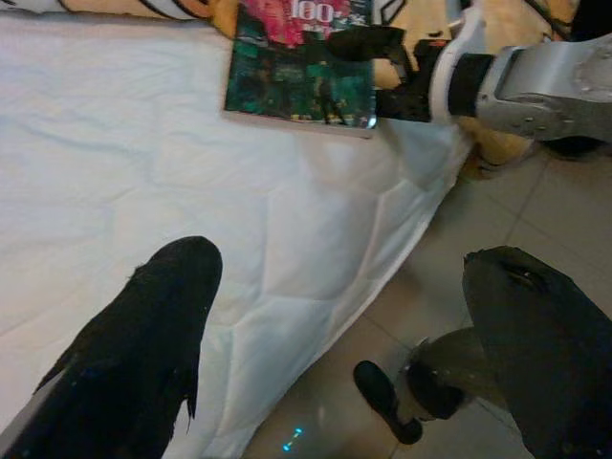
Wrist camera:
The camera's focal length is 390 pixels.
What distance separates the book at [301, 67] from the camera? [inches] Use a full sentence.
The camera is separated from the book at [301, 67] by 14.5 inches.
What distance separates the spot at [194, 362] from the camera? [inches] Use a full sentence.
The camera is separated from the spot at [194, 362] by 3.2 inches.
What distance separates the spot at [102, 217] from the camera? [inches] Use a full sentence.
The camera is separated from the spot at [102, 217] by 11.3 inches.
What distance separates the spot at [333, 411] from the camera? [inches] Use a full sentence.
The camera is separated from the spot at [333, 411] by 32.9 inches.
What distance separates the spot at [44, 84] from the camera? [inches] Use a full sentence.
The camera is separated from the spot at [44, 84] by 13.0 inches.
